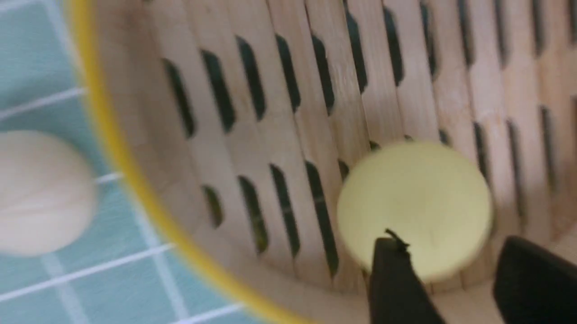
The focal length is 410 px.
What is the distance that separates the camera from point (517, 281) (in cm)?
10.1

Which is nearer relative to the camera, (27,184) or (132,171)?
(132,171)

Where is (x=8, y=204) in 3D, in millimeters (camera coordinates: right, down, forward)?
(-117, 15, 169)

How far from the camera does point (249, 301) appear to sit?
0.428 ft

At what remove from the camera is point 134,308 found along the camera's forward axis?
198 millimetres

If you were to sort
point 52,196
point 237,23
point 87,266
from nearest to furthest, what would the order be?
point 237,23 → point 52,196 → point 87,266

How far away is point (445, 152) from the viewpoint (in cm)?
13.2

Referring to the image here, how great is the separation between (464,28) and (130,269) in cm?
18.2

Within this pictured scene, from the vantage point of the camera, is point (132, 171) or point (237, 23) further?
point (237, 23)

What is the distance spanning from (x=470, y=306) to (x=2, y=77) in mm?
222

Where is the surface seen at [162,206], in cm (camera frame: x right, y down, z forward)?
(-4.0, 1.2, 12.6)

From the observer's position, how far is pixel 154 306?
199 mm

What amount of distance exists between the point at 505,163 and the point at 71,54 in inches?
7.50

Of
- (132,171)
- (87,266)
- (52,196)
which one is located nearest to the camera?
(132,171)

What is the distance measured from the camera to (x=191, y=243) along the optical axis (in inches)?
4.98

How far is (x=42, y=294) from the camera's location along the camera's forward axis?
0.193 metres

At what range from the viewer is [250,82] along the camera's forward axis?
0.161 meters

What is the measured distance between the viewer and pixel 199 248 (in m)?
0.129

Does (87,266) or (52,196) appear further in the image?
(87,266)

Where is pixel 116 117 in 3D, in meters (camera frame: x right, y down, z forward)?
(-0.052, -0.015, 0.122)

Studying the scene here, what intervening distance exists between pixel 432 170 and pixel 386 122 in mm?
37

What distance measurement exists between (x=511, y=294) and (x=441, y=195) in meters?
0.037

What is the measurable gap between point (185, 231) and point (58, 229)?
2.97 inches
